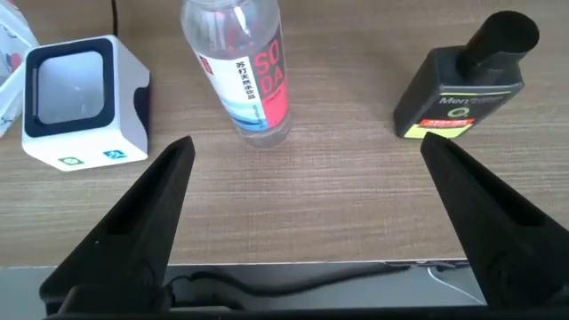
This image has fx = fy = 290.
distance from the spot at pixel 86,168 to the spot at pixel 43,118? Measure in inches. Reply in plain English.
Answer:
Looks like 2.5 in.
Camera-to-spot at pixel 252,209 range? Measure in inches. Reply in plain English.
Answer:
It's about 11.2 in away.
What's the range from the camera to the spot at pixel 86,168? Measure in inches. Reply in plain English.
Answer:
12.0 in from the camera.
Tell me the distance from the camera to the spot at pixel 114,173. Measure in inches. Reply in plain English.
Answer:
It's roughly 12.1 in from the lens.
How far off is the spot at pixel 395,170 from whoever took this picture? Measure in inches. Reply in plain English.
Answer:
Around 11.2 in.
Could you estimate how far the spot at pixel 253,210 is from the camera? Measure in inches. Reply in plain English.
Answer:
Depth: 11.1 in.
